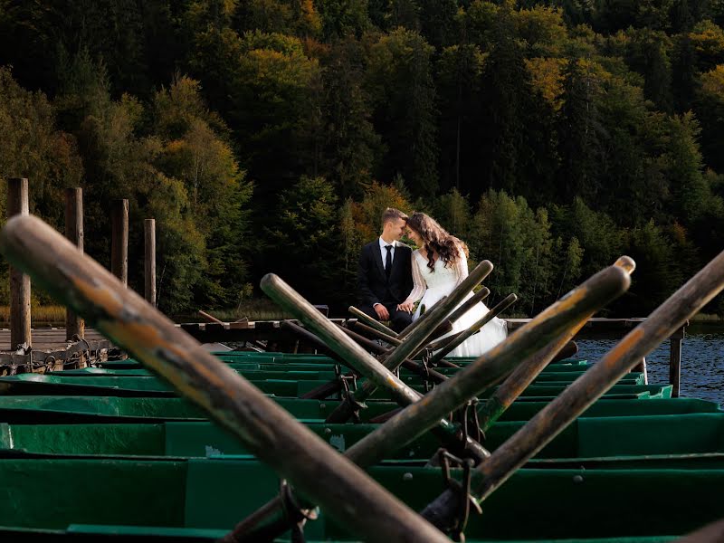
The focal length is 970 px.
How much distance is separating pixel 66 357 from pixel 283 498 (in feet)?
33.2

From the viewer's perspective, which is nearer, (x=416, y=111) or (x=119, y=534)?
(x=119, y=534)

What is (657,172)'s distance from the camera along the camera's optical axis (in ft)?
258

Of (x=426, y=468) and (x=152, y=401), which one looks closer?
(x=426, y=468)

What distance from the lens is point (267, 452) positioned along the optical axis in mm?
1426

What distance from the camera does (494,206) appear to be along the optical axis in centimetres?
6687

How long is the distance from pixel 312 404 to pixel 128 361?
11.8 ft

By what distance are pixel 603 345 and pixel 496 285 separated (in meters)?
26.4

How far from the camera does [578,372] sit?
705cm

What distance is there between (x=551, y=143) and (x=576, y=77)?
6458mm

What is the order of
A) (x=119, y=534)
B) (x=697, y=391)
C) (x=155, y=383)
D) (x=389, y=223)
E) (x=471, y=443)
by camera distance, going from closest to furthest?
(x=119, y=534), (x=471, y=443), (x=155, y=383), (x=389, y=223), (x=697, y=391)

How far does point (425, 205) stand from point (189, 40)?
23009mm

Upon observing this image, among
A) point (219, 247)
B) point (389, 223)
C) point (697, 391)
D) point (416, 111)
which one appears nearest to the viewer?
point (389, 223)

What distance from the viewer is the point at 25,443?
392 centimetres

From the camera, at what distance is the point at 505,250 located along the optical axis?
65.4 m

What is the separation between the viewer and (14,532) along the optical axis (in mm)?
2107

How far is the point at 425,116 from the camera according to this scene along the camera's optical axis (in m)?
74.5

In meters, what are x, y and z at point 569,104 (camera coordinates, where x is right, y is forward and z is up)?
(16.84, 78.47, 13.54)

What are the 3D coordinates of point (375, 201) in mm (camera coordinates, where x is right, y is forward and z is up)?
(873, 64318, 4667)

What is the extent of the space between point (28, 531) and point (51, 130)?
53.8 metres

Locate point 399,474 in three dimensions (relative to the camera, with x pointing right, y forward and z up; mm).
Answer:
(108, 2782, -585)

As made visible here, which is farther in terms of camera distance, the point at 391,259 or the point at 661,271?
the point at 661,271

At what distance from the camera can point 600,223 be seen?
72.0 m
